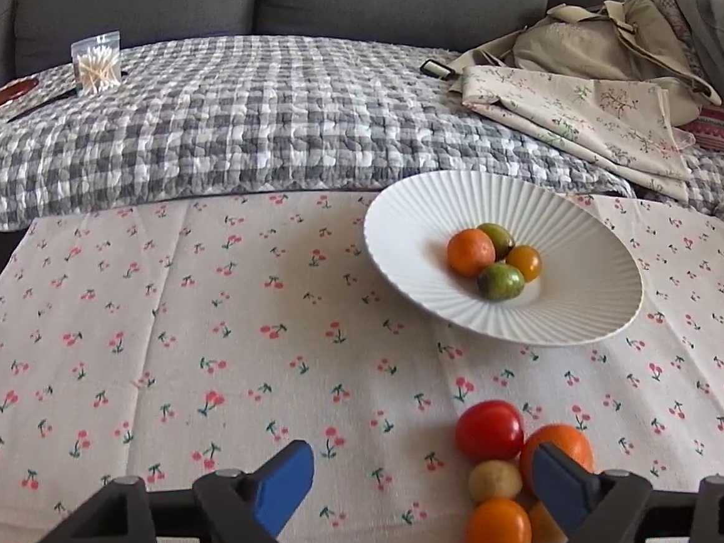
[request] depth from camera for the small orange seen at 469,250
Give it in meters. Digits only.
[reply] 0.337
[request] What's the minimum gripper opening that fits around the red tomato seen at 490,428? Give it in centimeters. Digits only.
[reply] 3.6
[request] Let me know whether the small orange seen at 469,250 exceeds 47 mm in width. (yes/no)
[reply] no
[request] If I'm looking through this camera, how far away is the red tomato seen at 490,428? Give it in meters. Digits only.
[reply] 0.238
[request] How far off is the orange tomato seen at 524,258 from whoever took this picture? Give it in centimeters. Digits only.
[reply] 34.8
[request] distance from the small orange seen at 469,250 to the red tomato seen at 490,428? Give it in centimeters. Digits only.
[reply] 14.9
